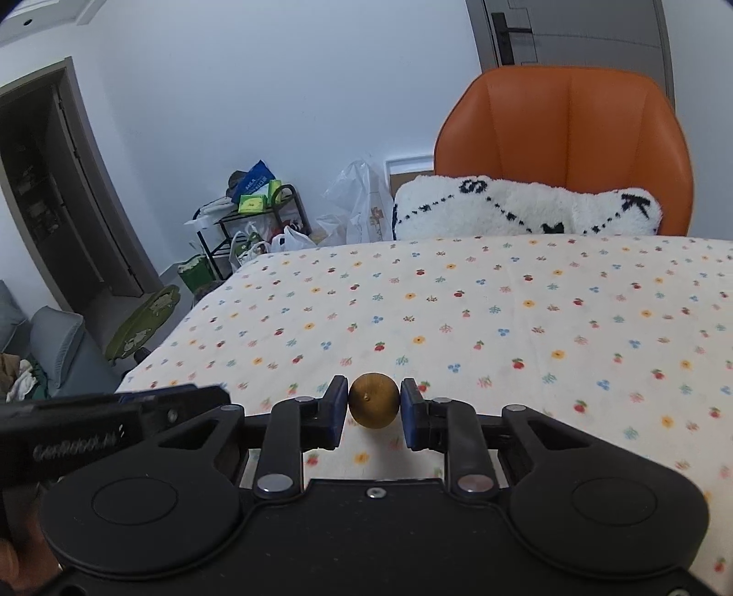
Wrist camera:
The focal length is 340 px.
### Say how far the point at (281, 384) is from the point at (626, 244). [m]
About 0.306 meters apart.

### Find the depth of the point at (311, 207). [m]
1.724 meters.

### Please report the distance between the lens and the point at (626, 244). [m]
0.244 meters.

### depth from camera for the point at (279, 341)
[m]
It's about 0.250 meters away.

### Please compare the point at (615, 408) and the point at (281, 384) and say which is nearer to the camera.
the point at (615, 408)

